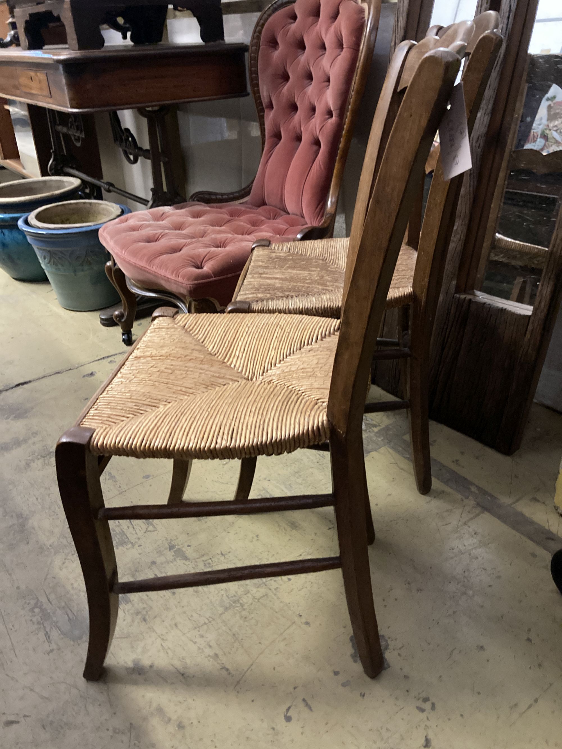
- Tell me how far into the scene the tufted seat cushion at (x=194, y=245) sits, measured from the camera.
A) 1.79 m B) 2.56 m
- A
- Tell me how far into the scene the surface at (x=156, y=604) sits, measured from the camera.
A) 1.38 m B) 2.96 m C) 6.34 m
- A
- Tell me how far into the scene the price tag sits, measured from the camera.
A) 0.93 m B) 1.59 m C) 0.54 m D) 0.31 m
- A
